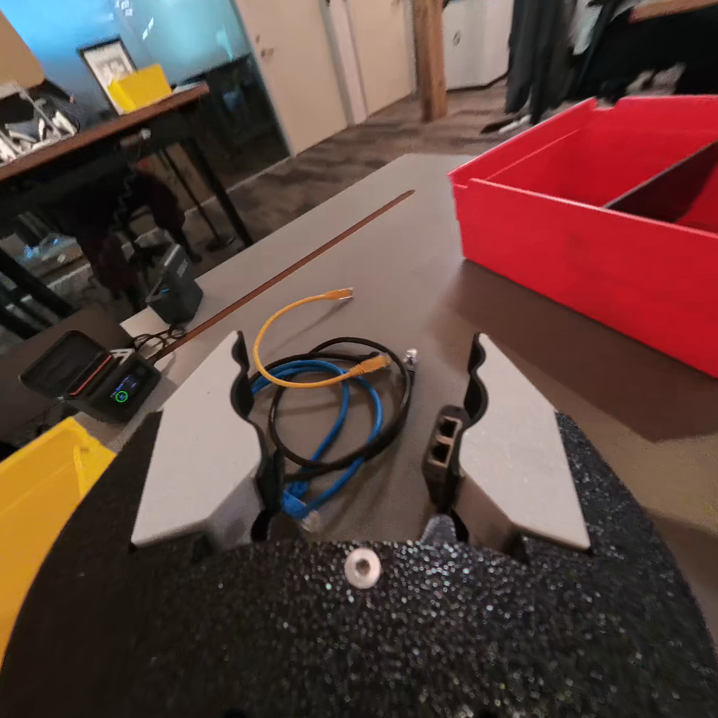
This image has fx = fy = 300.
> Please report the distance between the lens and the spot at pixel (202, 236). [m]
Looks like 2.678 m.
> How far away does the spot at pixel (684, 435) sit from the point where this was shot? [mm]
Its depth is about 199 mm.
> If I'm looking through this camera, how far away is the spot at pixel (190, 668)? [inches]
Around 1.6 in.
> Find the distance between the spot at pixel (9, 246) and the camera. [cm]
Somewhere near 288.3 cm.
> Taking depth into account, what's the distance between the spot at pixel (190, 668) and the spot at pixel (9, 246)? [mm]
Straight line: 4516 mm.
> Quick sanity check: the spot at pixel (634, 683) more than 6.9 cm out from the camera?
No.
